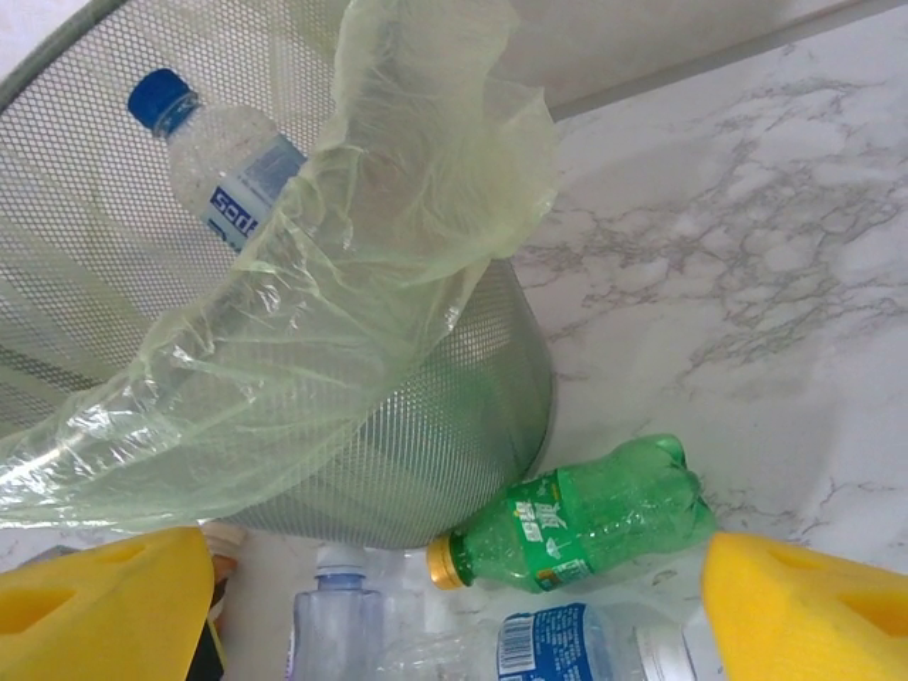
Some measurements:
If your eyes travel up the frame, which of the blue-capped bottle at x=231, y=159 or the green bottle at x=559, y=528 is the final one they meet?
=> the blue-capped bottle
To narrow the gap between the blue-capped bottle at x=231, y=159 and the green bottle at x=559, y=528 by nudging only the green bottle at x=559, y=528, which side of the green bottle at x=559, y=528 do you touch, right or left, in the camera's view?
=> right
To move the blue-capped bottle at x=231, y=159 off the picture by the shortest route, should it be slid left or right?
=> left
